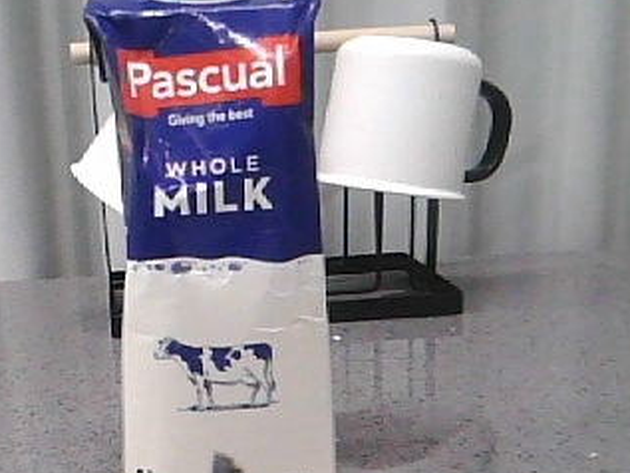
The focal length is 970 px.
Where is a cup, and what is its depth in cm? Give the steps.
Pixel: (404, 92)
Edge pixels: (407, 193), (427, 41)
Apparent span = sqrt((427 - 407)**2 + (193 - 41)**2) = 153 px
Physical span ~ 8.6 cm
Depth = focal length * physical span / apparent span = 970 * 8.6 / 153 = 54.5 cm
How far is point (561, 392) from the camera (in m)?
0.49
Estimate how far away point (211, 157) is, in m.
0.30
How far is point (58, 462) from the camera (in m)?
0.44
